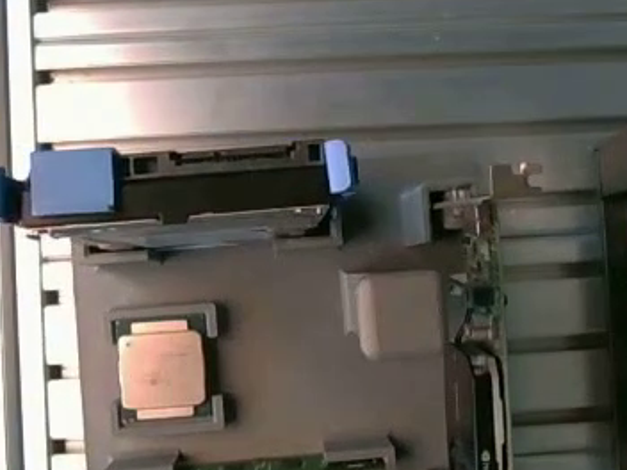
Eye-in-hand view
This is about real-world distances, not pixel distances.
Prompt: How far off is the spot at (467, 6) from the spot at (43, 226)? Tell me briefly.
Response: The distance is about 27.4 cm.

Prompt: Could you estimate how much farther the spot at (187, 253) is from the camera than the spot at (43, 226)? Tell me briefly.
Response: 14.8 cm behind.

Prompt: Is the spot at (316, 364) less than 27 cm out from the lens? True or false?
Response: False

